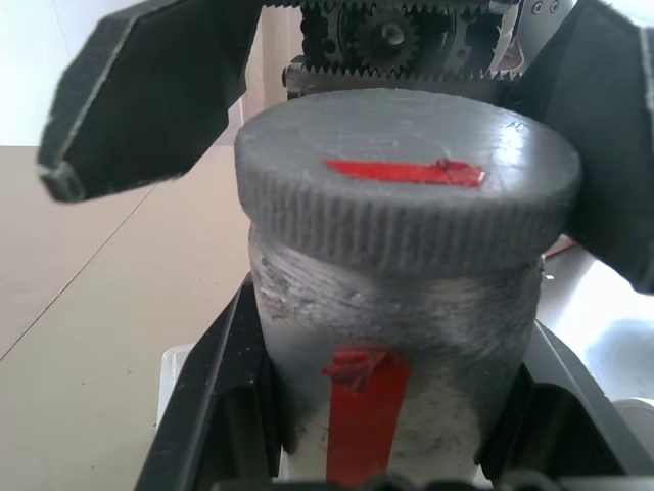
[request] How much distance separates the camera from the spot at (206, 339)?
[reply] about 6.7 centimetres
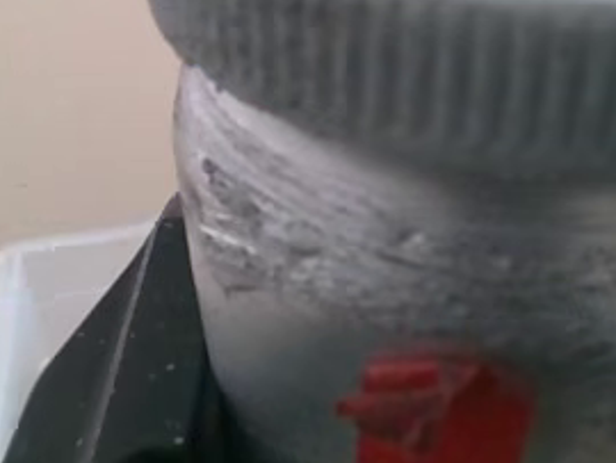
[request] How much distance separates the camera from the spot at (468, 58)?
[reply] about 5.1 centimetres
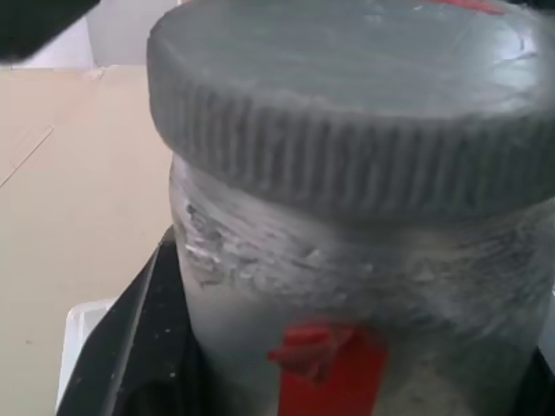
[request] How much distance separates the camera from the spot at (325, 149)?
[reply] about 5.2 centimetres
